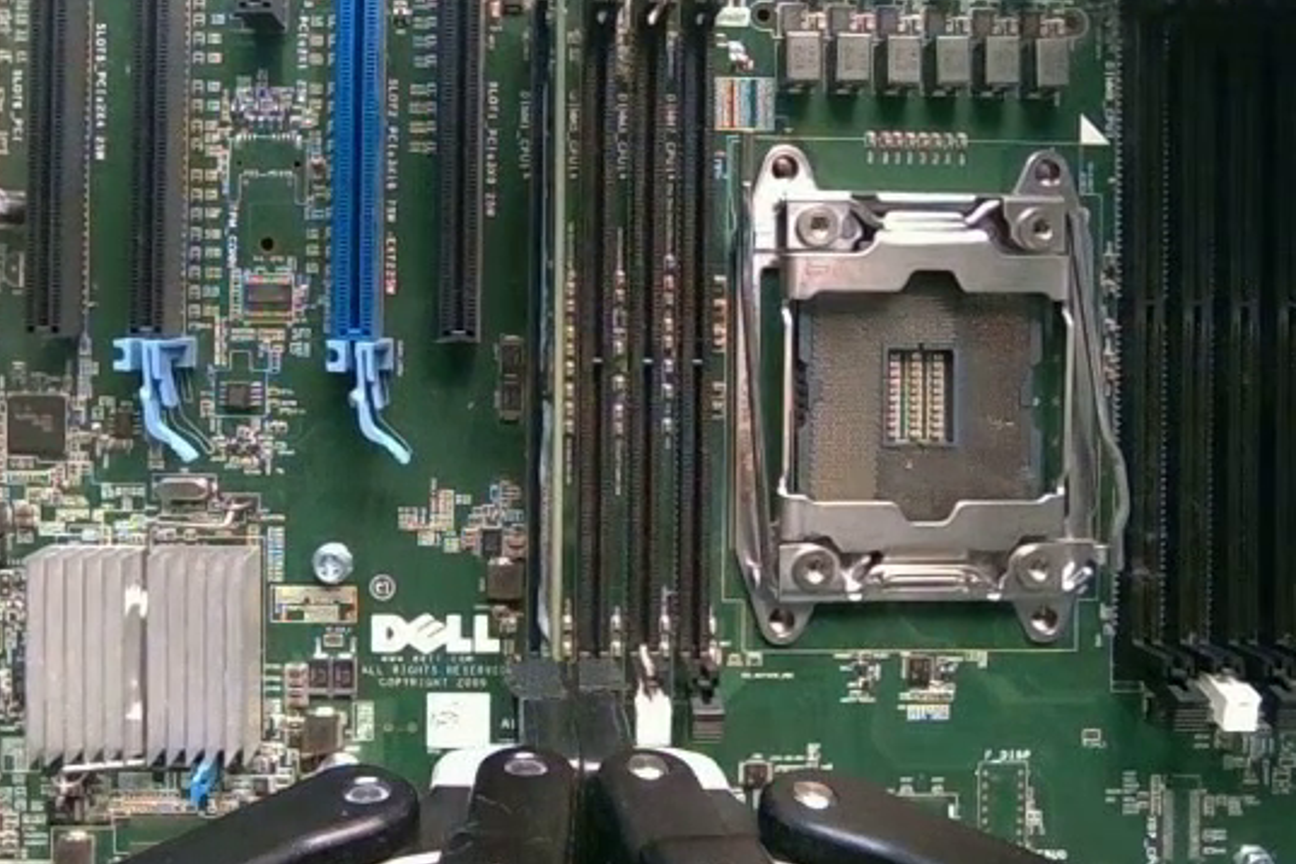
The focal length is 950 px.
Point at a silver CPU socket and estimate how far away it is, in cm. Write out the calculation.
Position in the image: (915, 372)
Opposite edges: (925, 196), (925, 602)
Span in pixels = 602 − 196 = 406 px
Physical span ≈ 8.4 cm
Depth = focal length × physical span / span in pixels = 950 × 8.4 / 406 = 19.7 cm
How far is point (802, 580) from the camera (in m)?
0.193
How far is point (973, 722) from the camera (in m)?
0.199
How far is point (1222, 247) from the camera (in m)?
0.199
